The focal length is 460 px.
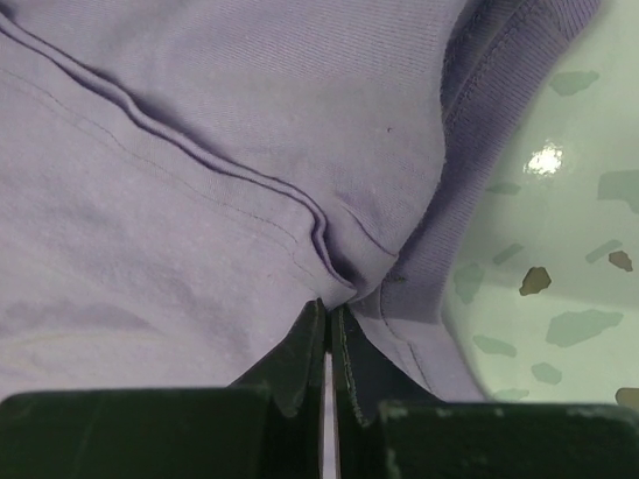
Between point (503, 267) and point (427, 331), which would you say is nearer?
point (503, 267)

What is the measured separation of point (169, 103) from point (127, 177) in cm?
3.8

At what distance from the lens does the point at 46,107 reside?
0.173 m

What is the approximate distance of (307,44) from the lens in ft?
0.405

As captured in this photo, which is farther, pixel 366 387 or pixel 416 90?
pixel 416 90

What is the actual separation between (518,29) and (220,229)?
115mm

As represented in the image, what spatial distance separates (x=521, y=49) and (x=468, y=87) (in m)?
0.016

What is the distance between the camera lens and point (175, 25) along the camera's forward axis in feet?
0.464

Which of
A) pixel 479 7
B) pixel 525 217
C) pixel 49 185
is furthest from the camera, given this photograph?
pixel 49 185

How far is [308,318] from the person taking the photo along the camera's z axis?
0.412ft

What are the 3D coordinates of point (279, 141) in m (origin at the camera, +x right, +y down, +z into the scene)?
(-0.013, -0.031, 0.148)

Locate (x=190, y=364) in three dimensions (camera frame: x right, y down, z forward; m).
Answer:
(-0.065, 0.063, 0.232)

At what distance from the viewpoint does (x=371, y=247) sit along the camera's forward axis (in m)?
0.147

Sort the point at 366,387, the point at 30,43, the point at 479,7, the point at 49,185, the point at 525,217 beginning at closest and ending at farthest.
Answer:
the point at 366,387
the point at 479,7
the point at 525,217
the point at 30,43
the point at 49,185

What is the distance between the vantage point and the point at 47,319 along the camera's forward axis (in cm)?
25.2

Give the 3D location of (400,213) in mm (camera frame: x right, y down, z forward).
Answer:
(25, -8, 140)

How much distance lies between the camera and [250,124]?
148 millimetres

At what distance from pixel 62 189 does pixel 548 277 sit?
0.186 m

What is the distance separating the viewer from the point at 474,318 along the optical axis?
165 mm

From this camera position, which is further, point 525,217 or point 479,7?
point 525,217

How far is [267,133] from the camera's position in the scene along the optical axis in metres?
0.148

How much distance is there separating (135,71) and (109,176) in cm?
4.5
